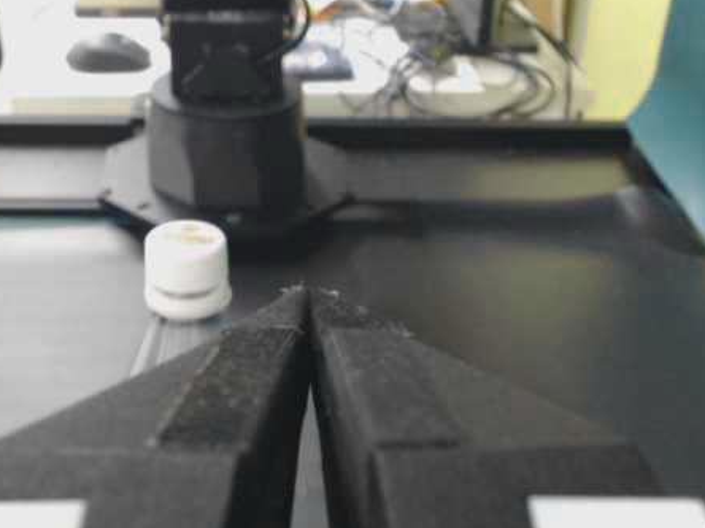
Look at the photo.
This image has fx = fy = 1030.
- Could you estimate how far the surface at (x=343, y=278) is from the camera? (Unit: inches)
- 24.3in
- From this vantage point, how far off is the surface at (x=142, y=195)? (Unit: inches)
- 25.3in
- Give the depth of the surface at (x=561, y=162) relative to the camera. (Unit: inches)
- 31.2in
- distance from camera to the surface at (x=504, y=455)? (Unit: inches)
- 3.4in
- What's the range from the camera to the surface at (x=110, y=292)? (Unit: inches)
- 23.1in
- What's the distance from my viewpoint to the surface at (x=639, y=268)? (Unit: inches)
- 25.6in
